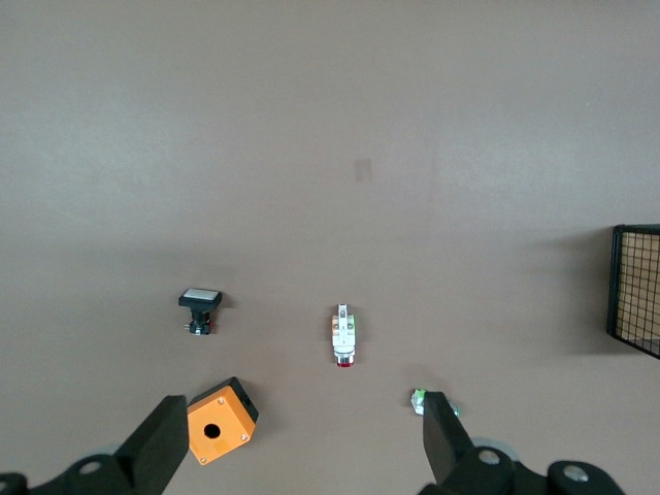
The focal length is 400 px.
The lateral move that lines the hand up with the button located at <344, 332> is 25 mm to the right.
In the gripper's forward direction, the gap from the tips to the button located at <344, 332> measures 363 mm.
